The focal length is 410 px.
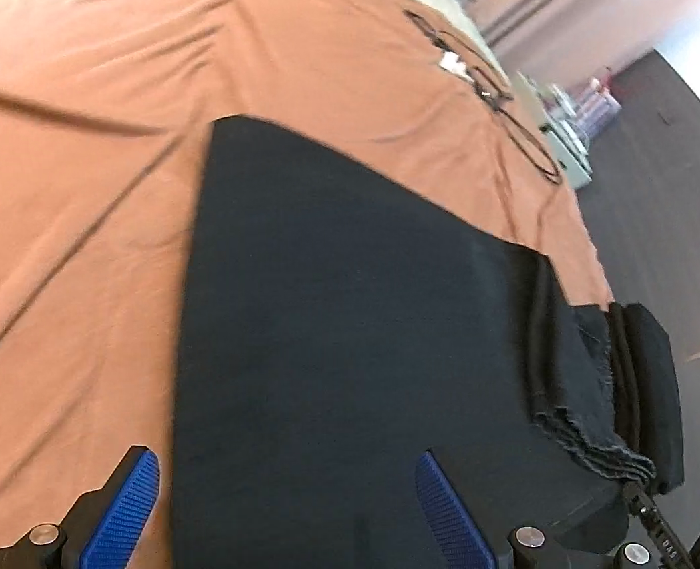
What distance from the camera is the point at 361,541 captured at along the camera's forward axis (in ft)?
0.55

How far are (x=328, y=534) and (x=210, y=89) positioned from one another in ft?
0.92

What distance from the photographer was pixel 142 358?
0.15m

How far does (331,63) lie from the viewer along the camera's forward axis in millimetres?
357

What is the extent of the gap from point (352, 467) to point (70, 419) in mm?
128

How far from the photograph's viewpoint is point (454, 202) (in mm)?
381

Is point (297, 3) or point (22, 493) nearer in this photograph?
point (22, 493)

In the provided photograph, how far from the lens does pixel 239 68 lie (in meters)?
0.28

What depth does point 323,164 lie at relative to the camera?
26.5 cm

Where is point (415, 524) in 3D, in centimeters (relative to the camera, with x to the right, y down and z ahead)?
(3.8, 12.1, 18.5)

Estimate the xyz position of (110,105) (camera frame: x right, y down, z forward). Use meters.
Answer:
(-0.132, -0.109, 0.192)

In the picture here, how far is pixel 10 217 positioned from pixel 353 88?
31.0 cm

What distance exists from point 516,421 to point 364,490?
0.505 ft

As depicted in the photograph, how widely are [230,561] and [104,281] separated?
0.13 metres

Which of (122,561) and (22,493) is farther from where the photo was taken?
(22,493)

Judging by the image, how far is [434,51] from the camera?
578 millimetres

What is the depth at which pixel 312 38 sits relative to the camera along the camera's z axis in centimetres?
35.9

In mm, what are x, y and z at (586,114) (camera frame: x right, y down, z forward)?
(1019, -738, 1425)

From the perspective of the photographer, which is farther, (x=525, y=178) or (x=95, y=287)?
(x=525, y=178)

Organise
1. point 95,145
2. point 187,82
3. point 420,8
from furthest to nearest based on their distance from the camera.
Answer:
point 420,8 → point 187,82 → point 95,145

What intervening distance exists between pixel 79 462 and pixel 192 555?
0.191 feet

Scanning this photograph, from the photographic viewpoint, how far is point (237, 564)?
0.434 ft

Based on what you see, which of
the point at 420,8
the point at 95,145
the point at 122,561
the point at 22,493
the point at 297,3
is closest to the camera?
the point at 122,561
